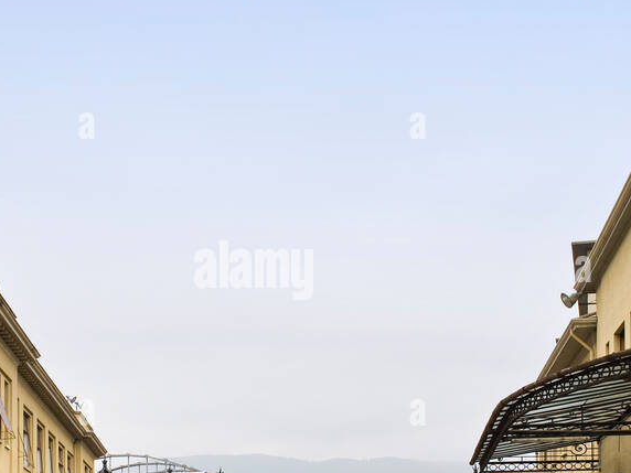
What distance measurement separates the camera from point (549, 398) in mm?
25026

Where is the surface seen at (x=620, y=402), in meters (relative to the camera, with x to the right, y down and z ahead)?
(6.29, 3.45, 27.49)

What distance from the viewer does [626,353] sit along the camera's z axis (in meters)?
21.2

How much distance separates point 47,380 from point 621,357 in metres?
26.4

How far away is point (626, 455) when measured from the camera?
105 ft

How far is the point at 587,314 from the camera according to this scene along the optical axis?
134 feet

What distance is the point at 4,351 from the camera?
36473mm

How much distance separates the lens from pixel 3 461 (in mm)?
35966

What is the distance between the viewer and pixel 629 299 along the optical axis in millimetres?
31094

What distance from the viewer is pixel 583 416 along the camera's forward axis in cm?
2888

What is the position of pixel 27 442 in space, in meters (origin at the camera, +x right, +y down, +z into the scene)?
(-9.28, 6.62, 41.87)

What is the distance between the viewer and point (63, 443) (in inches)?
2057

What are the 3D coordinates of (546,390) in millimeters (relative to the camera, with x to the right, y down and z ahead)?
(4206, 2821, 24201)
